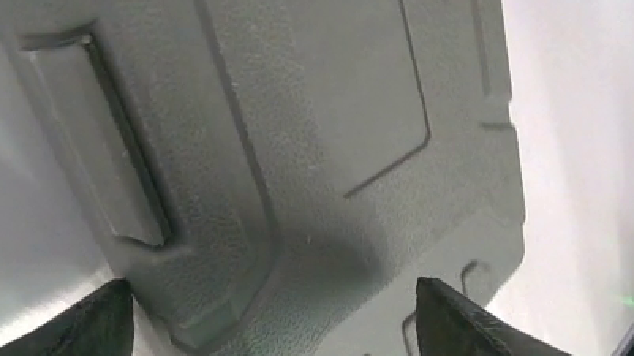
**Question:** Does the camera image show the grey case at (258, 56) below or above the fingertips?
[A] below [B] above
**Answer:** [B] above

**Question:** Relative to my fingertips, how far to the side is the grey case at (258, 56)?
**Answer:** 0.1 inches to the left

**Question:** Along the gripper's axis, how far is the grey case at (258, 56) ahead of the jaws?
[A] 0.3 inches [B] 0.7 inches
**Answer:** [B] 0.7 inches

